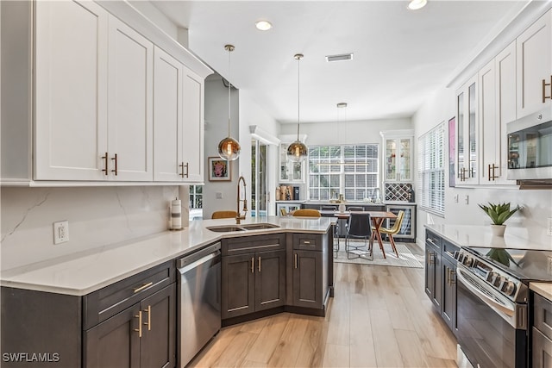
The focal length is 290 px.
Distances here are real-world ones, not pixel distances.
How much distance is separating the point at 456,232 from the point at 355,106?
12.5 feet

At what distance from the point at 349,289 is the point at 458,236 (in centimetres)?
162

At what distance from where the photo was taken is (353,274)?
4312mm

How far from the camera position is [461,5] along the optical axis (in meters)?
2.54

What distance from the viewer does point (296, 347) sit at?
2.38 meters

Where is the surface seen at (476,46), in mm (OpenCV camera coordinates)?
(2269, -1552, 3309)

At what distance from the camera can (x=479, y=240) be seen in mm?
2348

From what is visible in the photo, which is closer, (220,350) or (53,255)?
(53,255)

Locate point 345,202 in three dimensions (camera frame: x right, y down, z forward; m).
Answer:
(1.67, 0.43, 7.02)

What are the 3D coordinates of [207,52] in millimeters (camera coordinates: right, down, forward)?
(-815, -1569, 3477)

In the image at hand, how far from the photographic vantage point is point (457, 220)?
4004mm

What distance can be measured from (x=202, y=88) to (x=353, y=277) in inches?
126

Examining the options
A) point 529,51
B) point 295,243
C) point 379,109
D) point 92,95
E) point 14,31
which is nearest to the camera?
point 14,31

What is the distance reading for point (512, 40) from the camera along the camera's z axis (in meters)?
2.29

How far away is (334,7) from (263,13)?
24.8 inches

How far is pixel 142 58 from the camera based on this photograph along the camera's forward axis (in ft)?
6.72

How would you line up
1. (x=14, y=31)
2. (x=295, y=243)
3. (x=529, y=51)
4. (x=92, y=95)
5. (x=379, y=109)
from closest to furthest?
1. (x=14, y=31)
2. (x=92, y=95)
3. (x=529, y=51)
4. (x=295, y=243)
5. (x=379, y=109)

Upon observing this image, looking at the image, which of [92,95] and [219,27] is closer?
[92,95]

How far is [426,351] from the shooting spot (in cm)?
232

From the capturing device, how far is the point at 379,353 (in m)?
2.29

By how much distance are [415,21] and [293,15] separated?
1.17m

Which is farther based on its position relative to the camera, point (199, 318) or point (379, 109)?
point (379, 109)

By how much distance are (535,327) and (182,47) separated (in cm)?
287
